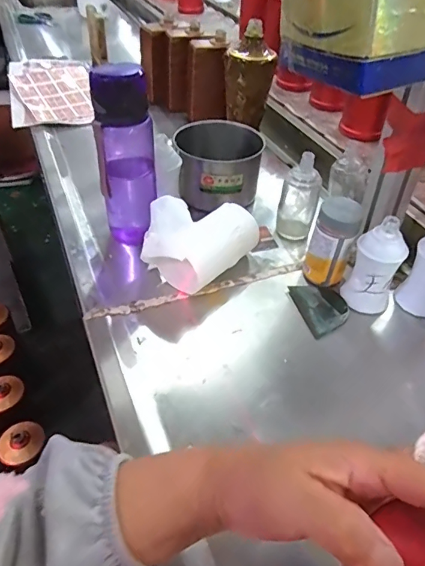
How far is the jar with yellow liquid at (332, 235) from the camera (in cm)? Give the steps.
Edges: (346, 197), (318, 285)
True size ≈ 11.6 cm
Size in the image = √((346 − 318)² + (285 − 197)²) = 92 px
Focal length ≈ 450 px
Depth = focal length × true size / size in the image = 450 × 11.6 / 92 = 56.7 cm
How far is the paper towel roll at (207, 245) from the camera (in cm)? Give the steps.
Edges: (142, 244), (257, 244)
True size ≈ 15.0 cm
Size in the image = 257 − 142 = 115 px
Depth = focal length × true size / size in the image = 450 × 15.0 / 115 = 58.7 cm
